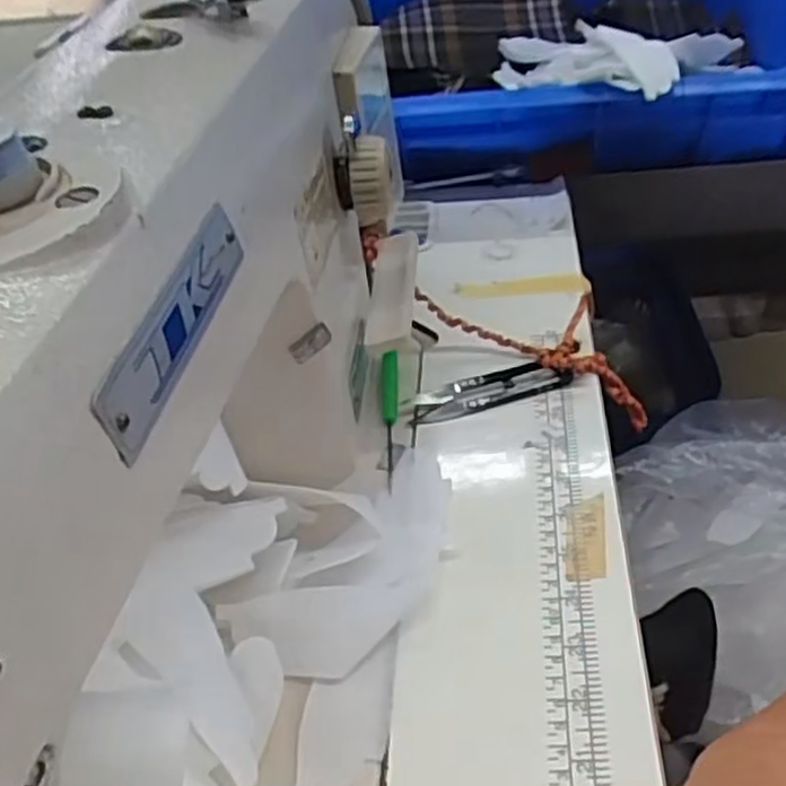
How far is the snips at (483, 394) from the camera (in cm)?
49.0
